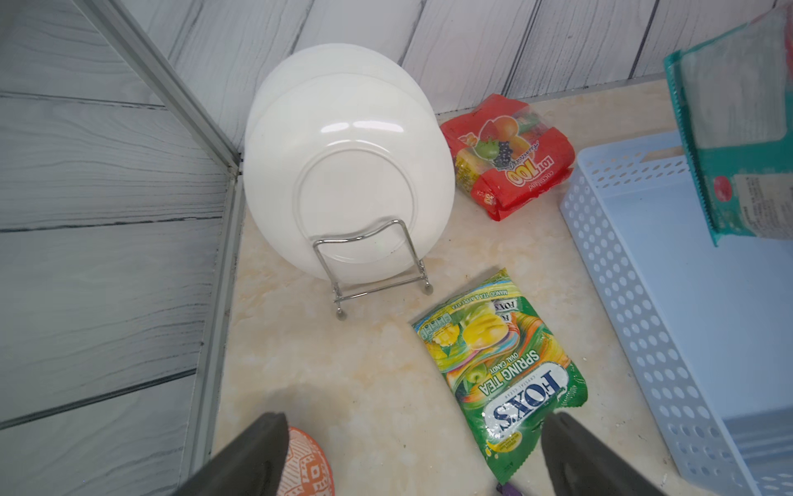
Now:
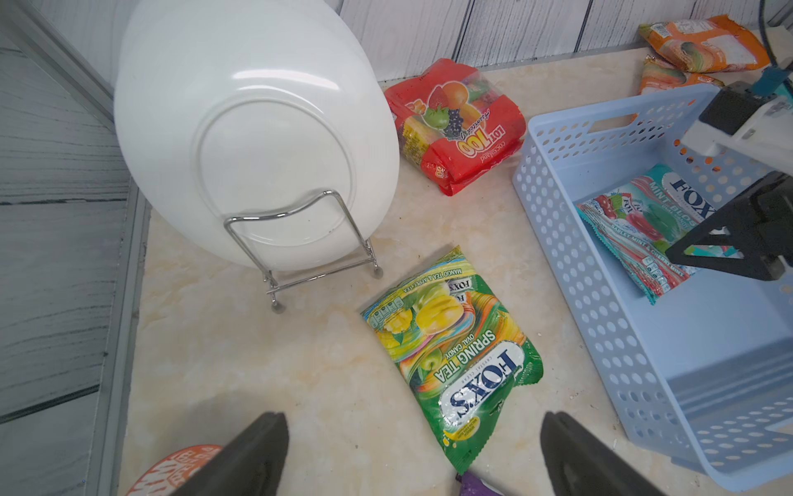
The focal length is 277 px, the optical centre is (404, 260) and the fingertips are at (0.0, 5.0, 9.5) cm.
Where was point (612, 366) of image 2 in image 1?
[662, 397]
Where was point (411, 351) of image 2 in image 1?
[457, 363]
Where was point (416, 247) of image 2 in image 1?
[463, 267]
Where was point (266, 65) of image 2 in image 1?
[354, 121]
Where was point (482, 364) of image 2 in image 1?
[525, 382]
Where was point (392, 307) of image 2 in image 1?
[441, 321]
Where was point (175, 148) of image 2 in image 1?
[283, 185]
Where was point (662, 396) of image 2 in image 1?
[716, 432]
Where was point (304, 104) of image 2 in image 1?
[381, 151]
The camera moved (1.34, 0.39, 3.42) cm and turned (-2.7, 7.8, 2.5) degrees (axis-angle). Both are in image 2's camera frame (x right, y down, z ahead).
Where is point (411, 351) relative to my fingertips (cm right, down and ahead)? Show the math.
Same point in image 1: (457, 363)
Lens distortion: small
Without the rotation = (457, 363) rotated by (2.7, -7.8, -2.5) degrees = (422, 345)
Shift in x = 422 - 411 = 11 px
Pixels from centre = 422 - 404 = 18 px
Depth = (focal length * move right - pixels from centre * move ahead) / shift = (277 * 1.34 - 18 * 3.42) / 11 = (371.18 - 61.56) / 11 = 309.62 / 11 = 28.1 cm
Right of the camera ~ 0.6 cm
Down from the camera ~ 8.6 cm
Offset = (right, down, depth) - fingertips = (0.6, 8.6, 28.1) - (0.0, 5.0, 9.5) = (0.6, 3.6, 18.6) cm
Between the fingers? no
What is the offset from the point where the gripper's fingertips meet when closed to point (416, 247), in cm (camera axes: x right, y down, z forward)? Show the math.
Same point in image 1: (463, 267)
Lens distortion: small
Without the rotation = (463, 267) rotated by (2.7, -7.8, -2.5) degrees = (424, 252)
Shift in x = 424 - 416 = 8 px, too small to triangulate
Depth by eye ~ 33.3 cm
Right of the camera ~ 1.3 cm
Down from the camera ~ -1.5 cm
Offset = (right, down, depth) - fingertips = (1.3, -1.5, 33.3) - (0.0, 5.0, 9.5) = (1.3, -6.5, 23.8) cm
Between the fingers? no
